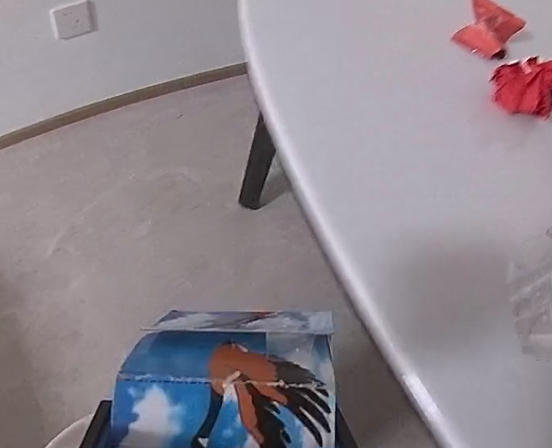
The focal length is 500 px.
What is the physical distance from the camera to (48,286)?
3.276 ft

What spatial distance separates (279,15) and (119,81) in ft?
3.259

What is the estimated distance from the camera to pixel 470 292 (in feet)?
0.861

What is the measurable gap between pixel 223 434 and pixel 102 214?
1.099m

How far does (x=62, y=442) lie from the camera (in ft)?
1.237

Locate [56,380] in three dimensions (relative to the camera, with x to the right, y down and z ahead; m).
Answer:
(-0.440, 0.308, 0.892)

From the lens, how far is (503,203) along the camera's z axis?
0.304m

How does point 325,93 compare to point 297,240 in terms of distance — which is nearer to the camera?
point 325,93

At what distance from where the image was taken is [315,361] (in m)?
0.110

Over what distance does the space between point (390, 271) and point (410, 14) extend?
0.902 feet

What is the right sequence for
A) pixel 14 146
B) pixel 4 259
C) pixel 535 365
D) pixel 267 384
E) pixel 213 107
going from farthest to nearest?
pixel 213 107 → pixel 14 146 → pixel 4 259 → pixel 535 365 → pixel 267 384

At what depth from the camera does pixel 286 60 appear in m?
0.344

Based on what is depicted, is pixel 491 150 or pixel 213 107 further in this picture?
pixel 213 107

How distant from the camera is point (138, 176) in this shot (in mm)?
1192

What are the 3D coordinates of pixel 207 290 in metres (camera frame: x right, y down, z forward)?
(-0.147, 0.142, 1.052)

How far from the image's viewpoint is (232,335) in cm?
11.3

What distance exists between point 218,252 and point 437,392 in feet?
2.968

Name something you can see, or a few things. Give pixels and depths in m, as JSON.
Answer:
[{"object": "crumpled red wrapper", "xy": [531, 89], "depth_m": 0.330}, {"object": "white table", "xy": [386, 115], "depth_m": 0.328}, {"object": "flat red packet", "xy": [487, 26], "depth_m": 0.388}]
